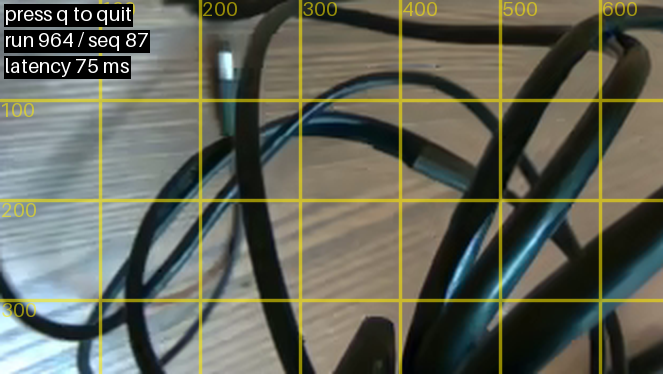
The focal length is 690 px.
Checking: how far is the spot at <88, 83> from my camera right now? 287 mm
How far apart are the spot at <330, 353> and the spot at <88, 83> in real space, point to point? 197 mm
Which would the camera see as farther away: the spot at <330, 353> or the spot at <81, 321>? The spot at <330, 353>
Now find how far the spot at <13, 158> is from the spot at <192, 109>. 70 mm
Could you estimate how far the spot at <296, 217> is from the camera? 357 mm
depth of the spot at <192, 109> 312 mm
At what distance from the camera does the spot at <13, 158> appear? 284 mm
